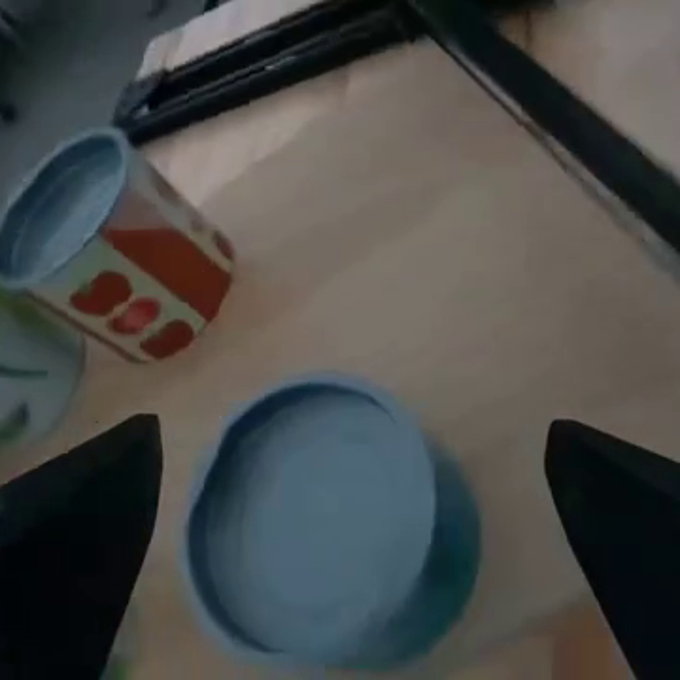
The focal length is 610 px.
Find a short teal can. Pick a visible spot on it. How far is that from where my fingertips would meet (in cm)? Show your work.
Where the fingertips would meet: at (370, 452), depth ~ 11.0 cm
Short teal can: at (329, 520), depth ~ 13.5 cm
Ahead = object depth - fingertip depth = 13.5 - 11.0 = 2.5 cm
Right of the fingertips ~ -0.7 cm
Down from the fingertips ~ 2.0 cm
Distance = sqrt(ahead**2 + right**2 + down**2) = sqrt(2.5**2 + (-0.7)**2 + 2.0**2) = 3.3 cm
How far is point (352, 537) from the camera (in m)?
0.131
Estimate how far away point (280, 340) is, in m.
0.205
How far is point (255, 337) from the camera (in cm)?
21.1
